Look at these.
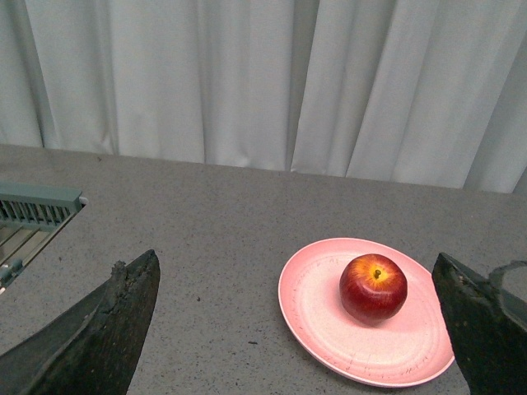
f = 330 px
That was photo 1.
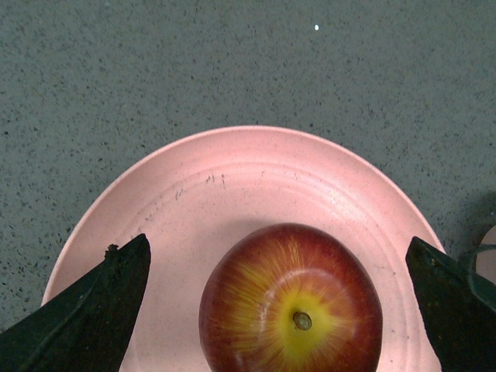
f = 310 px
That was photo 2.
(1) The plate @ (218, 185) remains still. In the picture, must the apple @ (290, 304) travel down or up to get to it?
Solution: up
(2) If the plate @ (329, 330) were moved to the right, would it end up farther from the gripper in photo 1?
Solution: yes
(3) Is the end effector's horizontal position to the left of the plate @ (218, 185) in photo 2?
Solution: no
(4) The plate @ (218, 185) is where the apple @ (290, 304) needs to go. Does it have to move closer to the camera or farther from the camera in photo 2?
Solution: farther
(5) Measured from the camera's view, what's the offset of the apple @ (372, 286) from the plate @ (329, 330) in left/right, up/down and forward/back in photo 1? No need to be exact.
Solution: right by 46 millimeters, up by 59 millimeters, back by 20 millimeters
